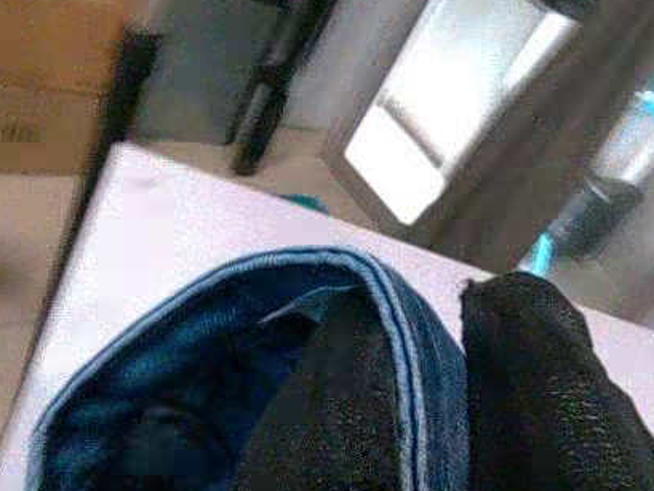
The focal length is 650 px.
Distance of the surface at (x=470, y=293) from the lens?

Roughly 8.7 centimetres

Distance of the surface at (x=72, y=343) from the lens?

Roughly 29.7 centimetres

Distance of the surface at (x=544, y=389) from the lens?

Roughly 6.4 centimetres

